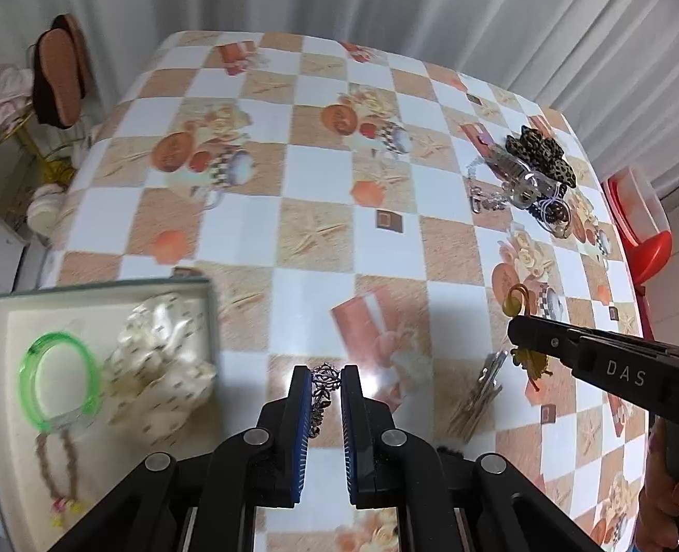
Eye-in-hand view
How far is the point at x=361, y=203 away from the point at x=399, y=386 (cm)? 16.1 centimetres
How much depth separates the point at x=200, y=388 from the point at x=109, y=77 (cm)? 35.2 centimetres
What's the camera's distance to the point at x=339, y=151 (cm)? 30.5 centimetres
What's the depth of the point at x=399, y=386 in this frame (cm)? 23.1 centimetres
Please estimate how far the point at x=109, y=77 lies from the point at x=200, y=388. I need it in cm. 80.2 centimetres
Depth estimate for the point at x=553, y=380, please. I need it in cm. 26.5 centimetres
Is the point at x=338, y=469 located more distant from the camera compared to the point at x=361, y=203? no
